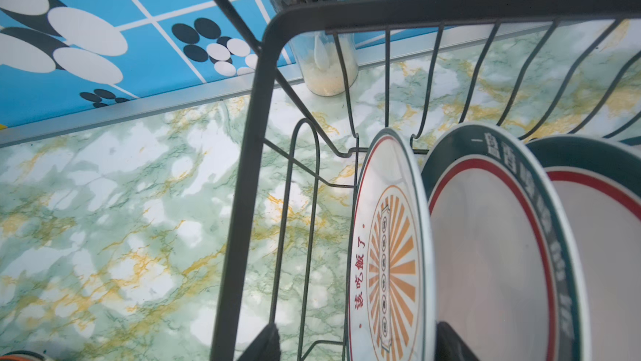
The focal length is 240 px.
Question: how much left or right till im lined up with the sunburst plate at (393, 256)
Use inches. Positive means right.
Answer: 0.9

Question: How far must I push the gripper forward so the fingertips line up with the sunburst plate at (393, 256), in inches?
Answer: 1.6

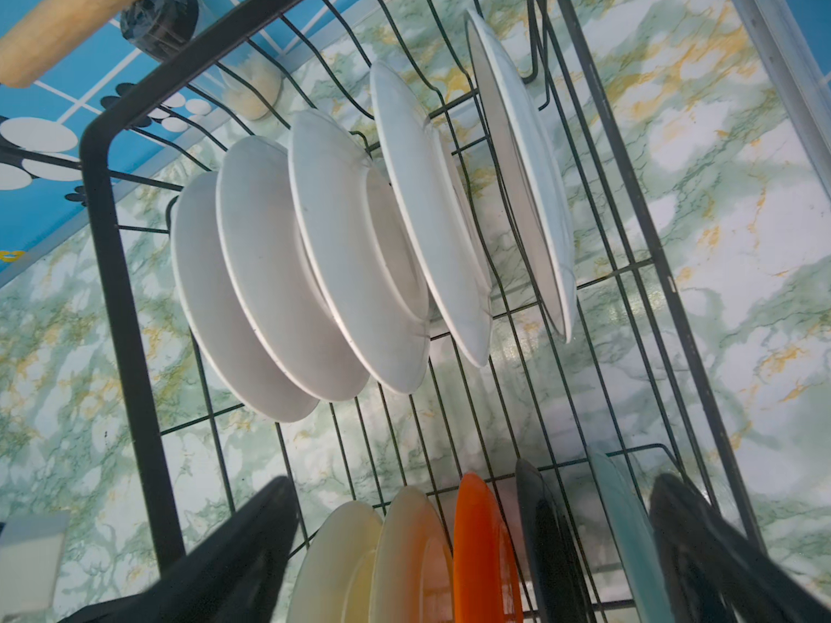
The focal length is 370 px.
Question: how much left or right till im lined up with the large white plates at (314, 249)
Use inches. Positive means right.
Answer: -2.6

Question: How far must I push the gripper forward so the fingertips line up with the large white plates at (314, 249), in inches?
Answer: 3.4

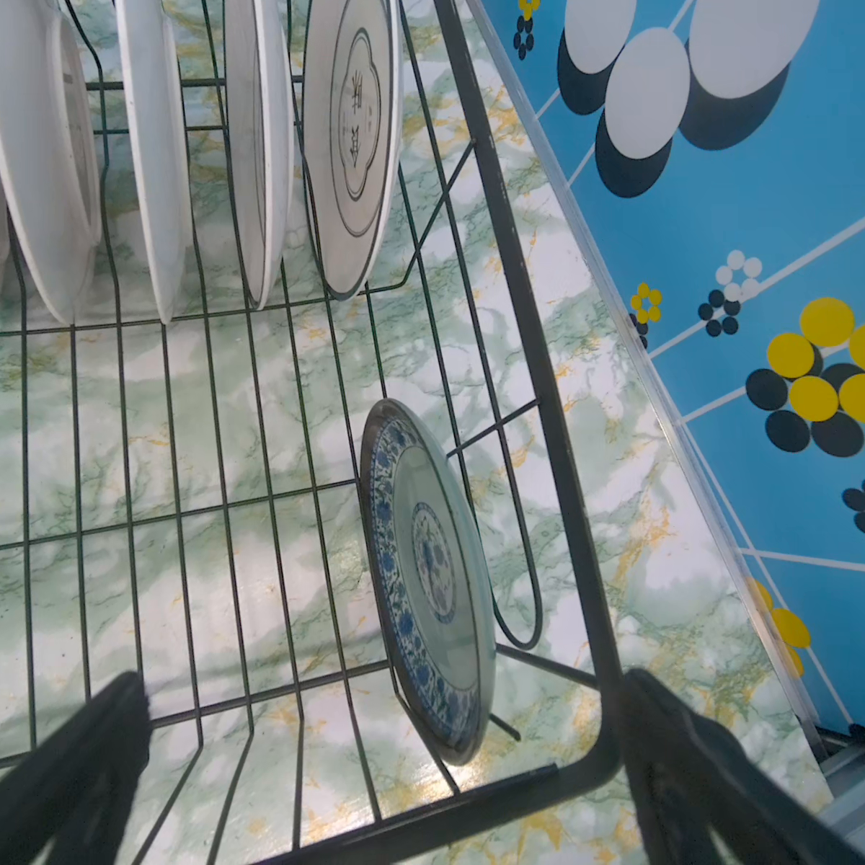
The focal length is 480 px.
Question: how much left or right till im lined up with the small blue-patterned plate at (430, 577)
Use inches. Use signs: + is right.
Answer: 1.0

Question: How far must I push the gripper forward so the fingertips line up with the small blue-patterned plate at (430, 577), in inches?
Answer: 3.9

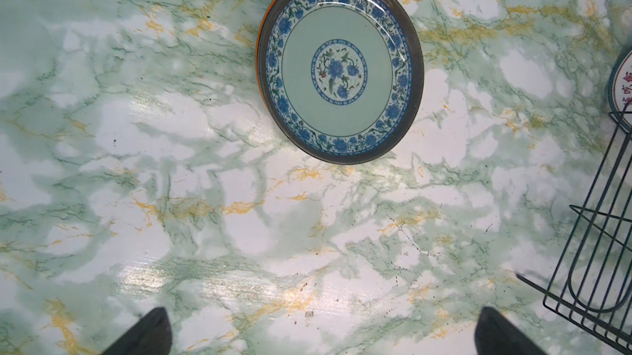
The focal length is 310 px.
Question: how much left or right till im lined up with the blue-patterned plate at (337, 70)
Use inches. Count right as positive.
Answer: 0.7

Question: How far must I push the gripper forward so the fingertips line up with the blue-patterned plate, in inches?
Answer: 8.4

